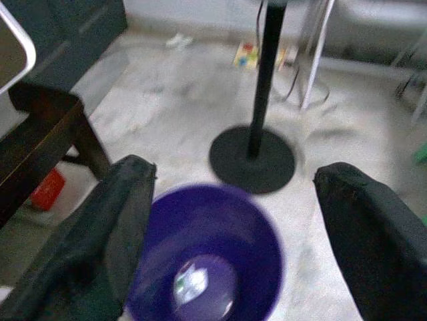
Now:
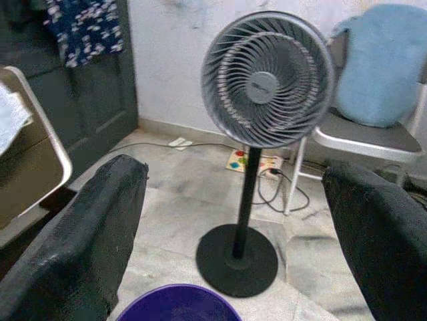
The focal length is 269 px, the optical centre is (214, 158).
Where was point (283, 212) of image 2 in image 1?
[301, 106]
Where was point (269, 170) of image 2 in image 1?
[283, 62]
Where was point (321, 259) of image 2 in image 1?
[342, 152]
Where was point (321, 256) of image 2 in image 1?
[342, 149]
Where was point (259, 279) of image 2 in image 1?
[277, 176]
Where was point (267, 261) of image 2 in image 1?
[284, 158]
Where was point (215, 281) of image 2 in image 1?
[231, 181]
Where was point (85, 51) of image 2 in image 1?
out of view
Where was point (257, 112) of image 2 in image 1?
out of view
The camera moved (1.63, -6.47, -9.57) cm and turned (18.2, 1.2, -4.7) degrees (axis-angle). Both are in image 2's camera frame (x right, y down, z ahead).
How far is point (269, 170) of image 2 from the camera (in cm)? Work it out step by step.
In image 1: (283, 62)
Lens distortion: small
Corrected for the turn = (283, 62) rotated by (-18.2, -1.2, 4.7) degrees = (277, 157)
Parallax in y = 157 - 170 = -13 px
Pixels from centre = 157 - 158 = -1 px
Depth = (focal length * move down - pixels from centre * move ahead) / parallax = (269 * (-6.47) - (-1) * (-9.57)) / (-13) = (-1740.43 - 9.57) / (-13) = -1750 / (-13) = 134.6 cm
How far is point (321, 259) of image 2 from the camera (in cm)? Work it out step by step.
In image 1: (342, 152)
Lens distortion: small
Corrected for the turn = (342, 152) rotated by (-18.2, -1.2, 4.7) degrees = (338, 250)
Parallax in x = 338 - 321 = 17 px
Pixels from centre = 338 - 214 = 124 px
Depth = (focal length * move right - pixels from centre * move ahead) / parallax = (269 * 1.63 - 124 * (-9.57)) / 17 = (438.47 - (-1186.68)) / 17 = 1625.15 / 17 = 95.6 cm
